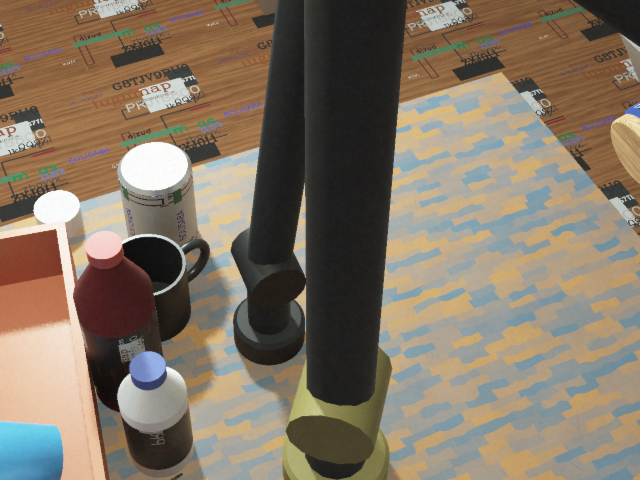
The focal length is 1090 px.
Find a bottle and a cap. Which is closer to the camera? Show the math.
Bottle: pixel (114, 314), depth ≈ 91.7 cm
Cap: pixel (59, 210), depth ≈ 115.5 cm
Compare the depths: 91.7 < 115.5
Closer: bottle
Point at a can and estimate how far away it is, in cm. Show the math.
Location: (158, 192)
Edge pixels: (152, 143), (161, 235)
Size in the image = √((161 - 152)² + (235 - 143)²) = 92 px
Real size ≈ 9.3 cm
Distance = focal length × real size / size in the image = 1090 × 9.3 / 92 = 110.2 cm
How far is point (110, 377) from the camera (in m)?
0.986
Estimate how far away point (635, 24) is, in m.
0.528
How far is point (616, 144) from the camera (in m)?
1.108
